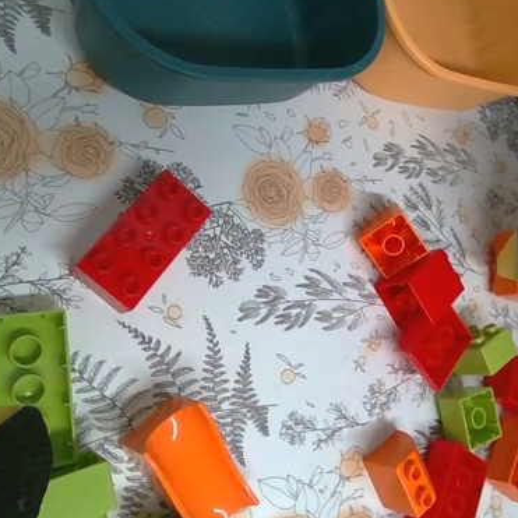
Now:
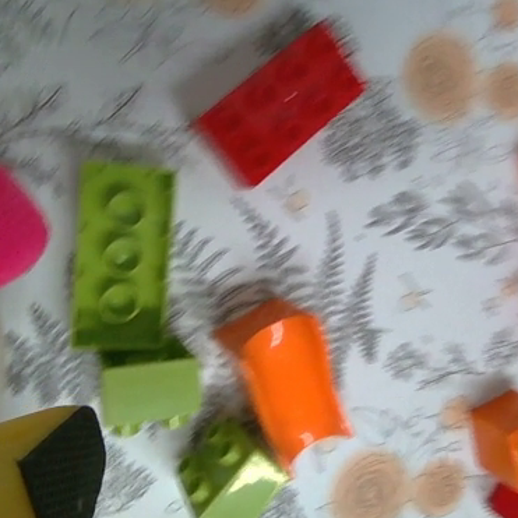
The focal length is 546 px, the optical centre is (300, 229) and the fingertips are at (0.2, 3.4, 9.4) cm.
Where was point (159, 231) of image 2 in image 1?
[58, 362]
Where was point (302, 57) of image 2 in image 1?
[155, 199]
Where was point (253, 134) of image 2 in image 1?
[125, 267]
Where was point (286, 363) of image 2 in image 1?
[188, 452]
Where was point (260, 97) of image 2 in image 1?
[125, 236]
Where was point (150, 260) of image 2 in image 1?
[53, 388]
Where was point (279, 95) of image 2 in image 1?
[141, 232]
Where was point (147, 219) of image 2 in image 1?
[45, 355]
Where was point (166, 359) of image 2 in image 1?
[80, 469]
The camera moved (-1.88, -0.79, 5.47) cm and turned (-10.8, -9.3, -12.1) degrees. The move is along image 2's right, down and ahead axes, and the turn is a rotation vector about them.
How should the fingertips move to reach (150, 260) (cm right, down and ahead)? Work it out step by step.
Same point in image 1: (53, 388)
Lens distortion: small, but the point shifts too little to triangulate reliably
Estimated depth ≈ 19.2 cm
Right of the camera = (x − centre x) × depth ÷ focal length = (150 − 300) × 19.2 ÷ 546 = -5.3 cm
Down from the camera = (y − centre y) × depth ÷ focal length = (260 − 229) × 19.2 ÷ 546 = 1.1 cm
From the fingertips = (right, down, depth) − fingertips = (-5.3, 1.1, 19.2) − (0.2, 3.4, 9.4) = (-5.5, -2.3, 9.8) cm
Between the fingers? no
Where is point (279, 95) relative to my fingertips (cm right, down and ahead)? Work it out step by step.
Same point in image 1: (141, 232)
Lens distortion: small
Corrected for the turn = (141, 232) rotated by (10.8, 9.3, 12.1) degrees = (244, 106)
Parallax in x = 244 − 279 = -35 px
Pixels from centre = 244 − 300 = -56 px
Depth = (focal length × move right − pixels from centre × move ahead) ÷ parallax = (546 × (-1.88) − (-56) × 5.47) ÷ (-35) = (-1026.48 − (-306.32)) ÷ (-35) = -720.16 ÷ (-35) = 20.6 cm
Right of the camera = (x − centre x) × depth ÷ focal length = (279 − 300) × 20.6 ÷ 546 = -0.8 cm
Down from the camera = (y − centre y) × depth ÷ focal length = (95 − 229) × 20.6 ÷ 546 = -5.1 cm
From the fingertips = (right, down, depth) − fingertips = (-0.8, -5.1, 20.6) − (0.2, 3.4, 9.4) = (-1.0, -8.5, 11.2) cm
Between the fingers? no
